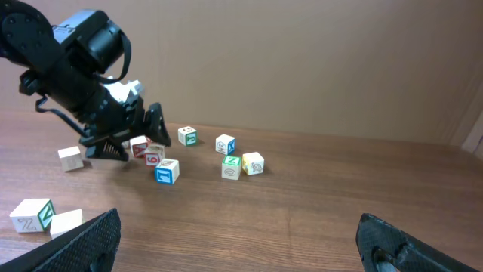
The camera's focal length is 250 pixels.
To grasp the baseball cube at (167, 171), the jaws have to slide left.
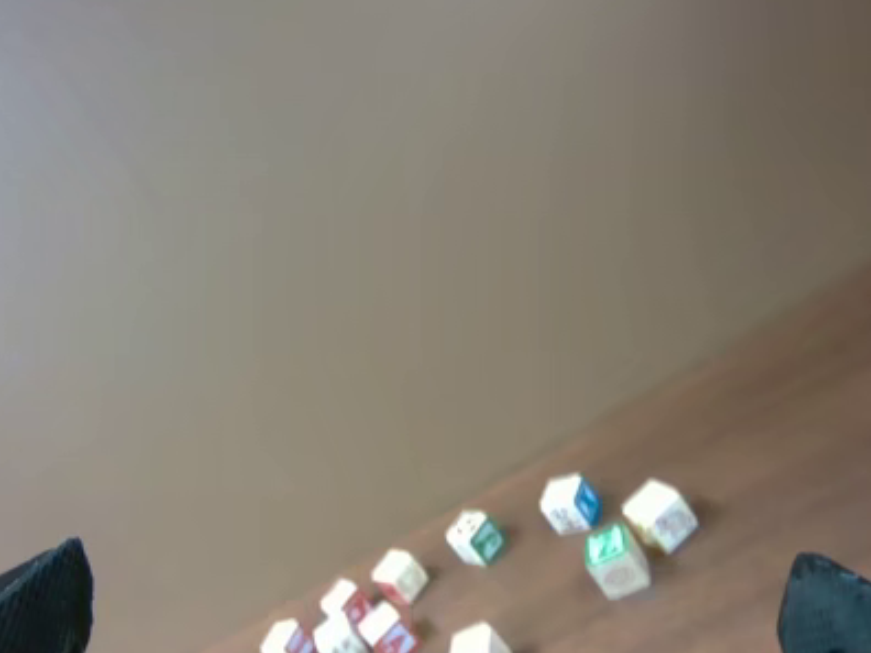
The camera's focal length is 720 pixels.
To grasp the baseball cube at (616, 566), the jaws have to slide right.
